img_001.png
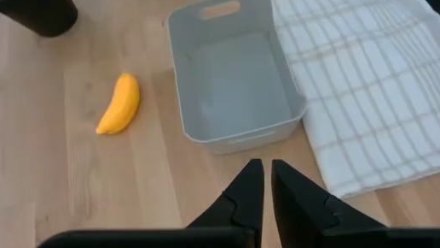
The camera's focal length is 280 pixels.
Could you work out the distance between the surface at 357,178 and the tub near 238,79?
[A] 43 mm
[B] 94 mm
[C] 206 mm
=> [C] 206 mm
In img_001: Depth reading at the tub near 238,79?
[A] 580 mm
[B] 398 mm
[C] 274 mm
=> [B] 398 mm
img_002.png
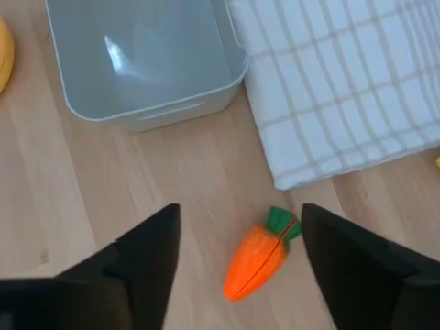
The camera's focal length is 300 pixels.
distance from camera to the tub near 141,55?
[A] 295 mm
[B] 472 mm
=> [A] 295 mm
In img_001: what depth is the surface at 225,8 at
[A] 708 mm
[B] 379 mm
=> [B] 379 mm
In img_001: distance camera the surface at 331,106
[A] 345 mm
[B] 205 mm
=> [A] 345 mm
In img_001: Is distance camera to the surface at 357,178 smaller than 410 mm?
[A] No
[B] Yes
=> [B] Yes
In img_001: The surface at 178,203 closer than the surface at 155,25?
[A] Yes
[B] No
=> [A] Yes
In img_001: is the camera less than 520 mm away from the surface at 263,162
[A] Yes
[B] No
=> [A] Yes
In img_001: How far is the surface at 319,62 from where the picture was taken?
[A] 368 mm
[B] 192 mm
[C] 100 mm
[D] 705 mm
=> [A] 368 mm
